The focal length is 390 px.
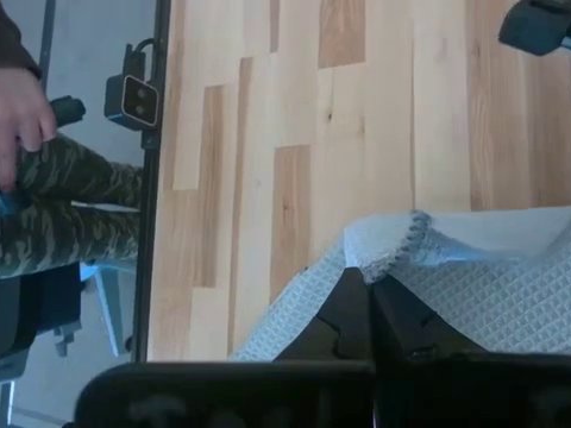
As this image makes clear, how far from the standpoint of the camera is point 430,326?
68 mm

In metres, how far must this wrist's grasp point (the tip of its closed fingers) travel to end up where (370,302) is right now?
0.024

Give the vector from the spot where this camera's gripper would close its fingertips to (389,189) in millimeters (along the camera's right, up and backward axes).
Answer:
(69, 40, -219)

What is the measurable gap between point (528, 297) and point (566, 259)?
38 millimetres

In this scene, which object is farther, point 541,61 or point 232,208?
point 232,208

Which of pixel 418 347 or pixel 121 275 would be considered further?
pixel 121 275

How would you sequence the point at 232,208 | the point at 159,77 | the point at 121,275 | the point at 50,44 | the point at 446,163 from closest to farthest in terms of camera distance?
the point at 446,163
the point at 232,208
the point at 159,77
the point at 121,275
the point at 50,44

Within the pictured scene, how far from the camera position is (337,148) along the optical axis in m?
0.352

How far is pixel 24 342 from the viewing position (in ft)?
2.993

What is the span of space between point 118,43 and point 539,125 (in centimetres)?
177.5

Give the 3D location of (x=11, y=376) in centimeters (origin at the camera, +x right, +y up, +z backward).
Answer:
(-71.0, -42.3, -106.4)

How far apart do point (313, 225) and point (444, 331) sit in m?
0.287

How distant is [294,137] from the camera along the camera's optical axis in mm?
372

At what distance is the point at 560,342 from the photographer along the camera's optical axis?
255 mm

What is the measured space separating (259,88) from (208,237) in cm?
15.9

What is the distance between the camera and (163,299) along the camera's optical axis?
1.362ft

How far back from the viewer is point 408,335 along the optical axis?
0.065m

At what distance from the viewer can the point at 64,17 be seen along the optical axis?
6.084 ft

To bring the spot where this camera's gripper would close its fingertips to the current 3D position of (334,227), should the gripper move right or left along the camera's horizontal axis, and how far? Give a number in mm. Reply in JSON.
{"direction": "right", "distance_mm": 24}

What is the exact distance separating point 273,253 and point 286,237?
20mm

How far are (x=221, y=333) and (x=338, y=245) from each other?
14.6 centimetres

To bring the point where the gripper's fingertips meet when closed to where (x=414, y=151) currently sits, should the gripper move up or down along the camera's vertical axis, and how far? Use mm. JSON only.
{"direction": "up", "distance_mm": 72}

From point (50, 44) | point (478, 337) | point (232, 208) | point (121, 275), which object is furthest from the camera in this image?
point (50, 44)

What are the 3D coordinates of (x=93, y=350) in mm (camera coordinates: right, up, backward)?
(-696, -496, -1464)

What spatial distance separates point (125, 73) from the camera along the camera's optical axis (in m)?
0.414

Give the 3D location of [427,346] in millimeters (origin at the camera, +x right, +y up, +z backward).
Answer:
(23, -21, -61)

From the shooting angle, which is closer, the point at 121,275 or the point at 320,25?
the point at 320,25
